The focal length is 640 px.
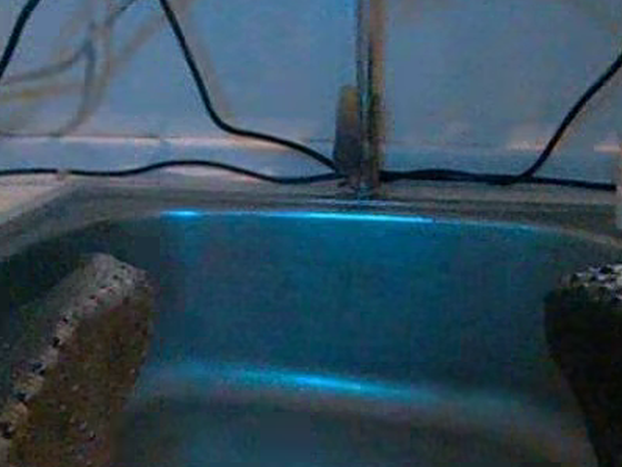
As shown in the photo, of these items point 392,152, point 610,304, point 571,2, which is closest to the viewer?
point 610,304

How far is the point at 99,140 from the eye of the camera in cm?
62.3

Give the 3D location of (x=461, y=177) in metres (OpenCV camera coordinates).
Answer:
(0.137, -0.051, 0.575)

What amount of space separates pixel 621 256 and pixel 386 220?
0.175 m

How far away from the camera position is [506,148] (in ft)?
1.868

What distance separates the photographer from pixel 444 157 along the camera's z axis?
581 millimetres

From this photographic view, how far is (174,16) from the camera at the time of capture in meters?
0.512

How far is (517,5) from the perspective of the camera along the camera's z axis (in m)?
0.519

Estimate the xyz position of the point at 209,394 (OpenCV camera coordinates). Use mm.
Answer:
(-89, 139, 545)

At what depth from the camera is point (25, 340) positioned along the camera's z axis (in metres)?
0.071

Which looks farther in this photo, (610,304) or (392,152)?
(392,152)

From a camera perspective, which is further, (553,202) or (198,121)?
(198,121)

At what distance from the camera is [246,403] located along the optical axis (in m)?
0.539

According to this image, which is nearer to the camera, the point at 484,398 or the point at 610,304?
the point at 610,304

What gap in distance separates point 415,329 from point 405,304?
0.076 feet

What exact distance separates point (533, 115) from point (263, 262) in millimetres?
270

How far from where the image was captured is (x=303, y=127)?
585 mm

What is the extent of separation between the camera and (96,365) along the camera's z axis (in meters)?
0.080

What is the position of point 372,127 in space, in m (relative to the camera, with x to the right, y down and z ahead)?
(0.051, -0.089, 0.524)

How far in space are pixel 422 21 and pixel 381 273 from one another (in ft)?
0.720

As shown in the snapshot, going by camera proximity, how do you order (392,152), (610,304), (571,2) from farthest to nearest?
(392,152)
(571,2)
(610,304)

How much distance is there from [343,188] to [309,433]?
21.1cm
